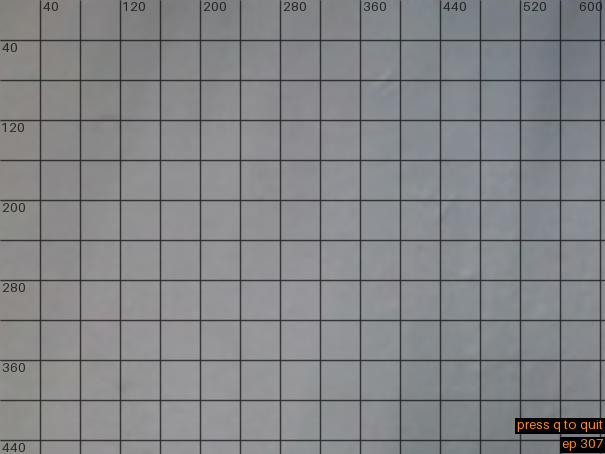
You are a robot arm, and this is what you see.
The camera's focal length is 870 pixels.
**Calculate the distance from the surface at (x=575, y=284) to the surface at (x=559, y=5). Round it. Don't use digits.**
Eight centimetres.

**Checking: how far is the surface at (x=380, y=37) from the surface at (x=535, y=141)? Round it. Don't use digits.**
Six centimetres.

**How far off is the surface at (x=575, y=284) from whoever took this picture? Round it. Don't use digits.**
Twenty-three centimetres.

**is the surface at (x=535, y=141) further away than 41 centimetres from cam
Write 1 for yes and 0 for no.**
0

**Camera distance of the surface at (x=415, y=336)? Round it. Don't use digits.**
Twenty-three centimetres.

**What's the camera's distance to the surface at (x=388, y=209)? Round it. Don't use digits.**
Twenty-five centimetres.

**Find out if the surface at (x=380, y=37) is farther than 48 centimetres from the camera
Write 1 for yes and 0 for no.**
0

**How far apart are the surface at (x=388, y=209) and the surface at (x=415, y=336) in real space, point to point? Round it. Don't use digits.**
Four centimetres.

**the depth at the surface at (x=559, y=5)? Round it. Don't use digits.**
Twenty-five centimetres.

